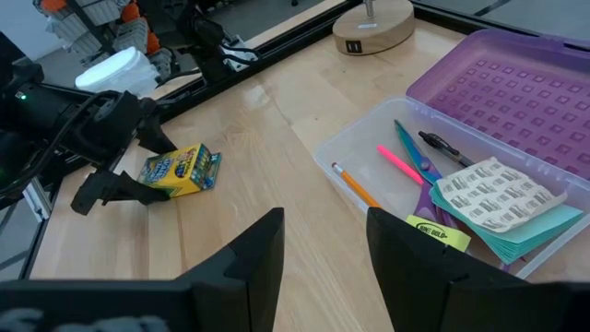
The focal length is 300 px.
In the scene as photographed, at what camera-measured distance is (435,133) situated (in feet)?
1.067

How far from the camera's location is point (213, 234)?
348 millimetres

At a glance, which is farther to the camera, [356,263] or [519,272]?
[356,263]

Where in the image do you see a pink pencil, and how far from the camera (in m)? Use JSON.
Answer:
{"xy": [399, 161], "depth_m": 0.318}

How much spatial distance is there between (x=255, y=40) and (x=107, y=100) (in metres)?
0.393

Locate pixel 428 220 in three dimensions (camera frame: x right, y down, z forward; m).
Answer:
(0.108, 0.044, 0.245)

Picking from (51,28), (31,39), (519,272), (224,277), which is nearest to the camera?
(224,277)

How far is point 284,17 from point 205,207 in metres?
3.089

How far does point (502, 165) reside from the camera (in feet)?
0.854

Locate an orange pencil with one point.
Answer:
[355,188]

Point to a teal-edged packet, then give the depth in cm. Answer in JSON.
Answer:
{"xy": [502, 207], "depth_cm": 22.6}

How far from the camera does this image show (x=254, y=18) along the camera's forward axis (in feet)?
10.873

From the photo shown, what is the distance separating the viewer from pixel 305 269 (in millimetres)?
282

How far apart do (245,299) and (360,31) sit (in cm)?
51.7

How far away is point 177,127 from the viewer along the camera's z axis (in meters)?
0.546

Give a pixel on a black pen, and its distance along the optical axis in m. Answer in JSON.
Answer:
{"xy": [444, 148], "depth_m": 0.309}

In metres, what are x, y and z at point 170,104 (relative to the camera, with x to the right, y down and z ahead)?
(-0.239, -0.120, 0.566)

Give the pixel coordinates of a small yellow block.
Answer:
[438,234]

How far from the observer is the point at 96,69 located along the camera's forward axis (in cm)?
182.2

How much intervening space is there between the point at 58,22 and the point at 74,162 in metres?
2.086

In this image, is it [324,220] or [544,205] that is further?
[324,220]

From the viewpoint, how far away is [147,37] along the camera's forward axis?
2.384m
